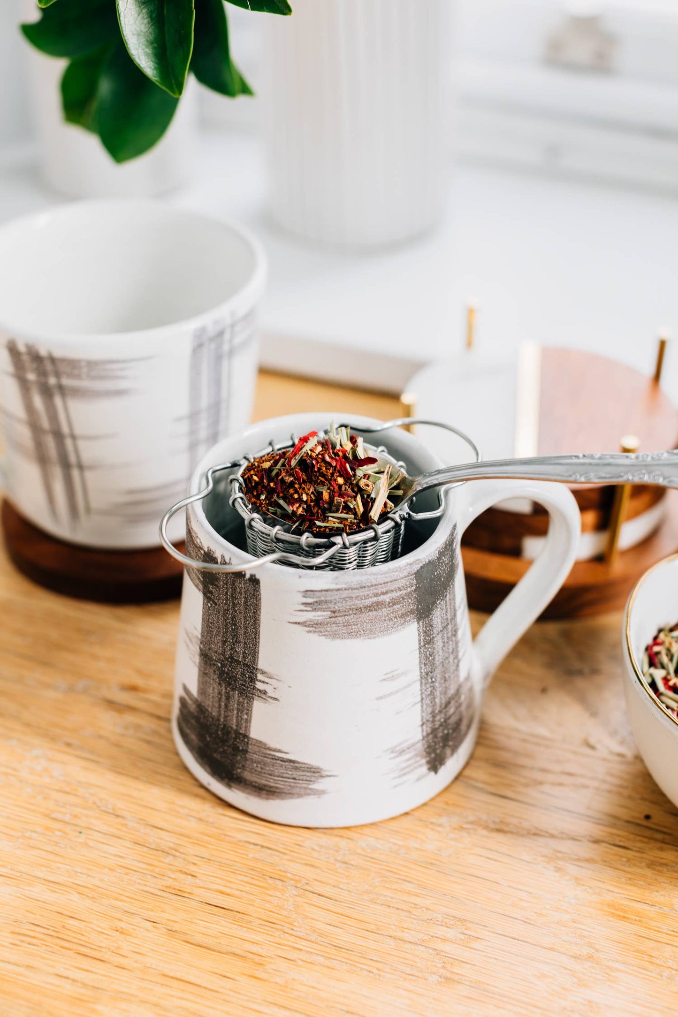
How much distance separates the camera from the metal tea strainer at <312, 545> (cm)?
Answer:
44.5
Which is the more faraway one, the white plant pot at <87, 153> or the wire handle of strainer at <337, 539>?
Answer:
white plant pot
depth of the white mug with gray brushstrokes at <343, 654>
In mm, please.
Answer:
436
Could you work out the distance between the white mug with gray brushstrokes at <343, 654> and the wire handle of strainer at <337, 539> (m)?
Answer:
0.033
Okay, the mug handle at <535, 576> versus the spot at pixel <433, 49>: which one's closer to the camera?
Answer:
mug handle at <535, 576>
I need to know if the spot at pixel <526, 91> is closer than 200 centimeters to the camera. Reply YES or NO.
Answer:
YES
